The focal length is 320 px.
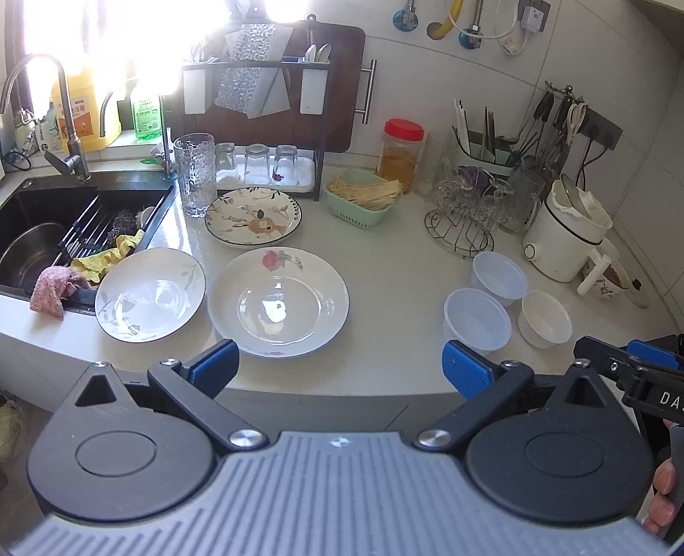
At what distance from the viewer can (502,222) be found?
725 mm

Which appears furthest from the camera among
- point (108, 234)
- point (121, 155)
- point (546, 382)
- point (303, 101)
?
point (121, 155)

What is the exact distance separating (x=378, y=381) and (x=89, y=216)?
756 mm

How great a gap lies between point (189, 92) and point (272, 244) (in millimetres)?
336

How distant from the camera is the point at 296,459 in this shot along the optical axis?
0.053 meters

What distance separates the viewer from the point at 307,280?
20.00 inches

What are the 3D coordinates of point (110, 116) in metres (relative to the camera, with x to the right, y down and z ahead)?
(-0.668, -0.441, 0.666)

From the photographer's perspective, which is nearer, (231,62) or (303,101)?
(231,62)

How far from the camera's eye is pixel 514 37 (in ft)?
1.747

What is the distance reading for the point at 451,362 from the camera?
127mm

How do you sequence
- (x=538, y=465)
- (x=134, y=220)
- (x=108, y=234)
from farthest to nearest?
1. (x=134, y=220)
2. (x=108, y=234)
3. (x=538, y=465)

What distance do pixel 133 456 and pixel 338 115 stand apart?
70.9cm

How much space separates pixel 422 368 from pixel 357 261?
0.226 metres

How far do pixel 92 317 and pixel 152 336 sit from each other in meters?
0.136

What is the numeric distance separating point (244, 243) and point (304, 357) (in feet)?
0.800

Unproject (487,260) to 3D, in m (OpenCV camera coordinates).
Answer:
(0.283, -0.016, 0.579)

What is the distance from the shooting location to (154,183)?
0.665m

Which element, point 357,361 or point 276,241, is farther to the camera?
point 276,241

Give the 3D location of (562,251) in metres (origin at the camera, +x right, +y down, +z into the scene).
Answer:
(0.477, -0.038, 0.571)

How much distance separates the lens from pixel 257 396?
0.383 metres

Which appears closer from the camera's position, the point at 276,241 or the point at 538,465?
the point at 538,465

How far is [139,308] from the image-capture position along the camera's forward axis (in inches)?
16.58

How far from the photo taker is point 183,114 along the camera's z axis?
0.512 meters
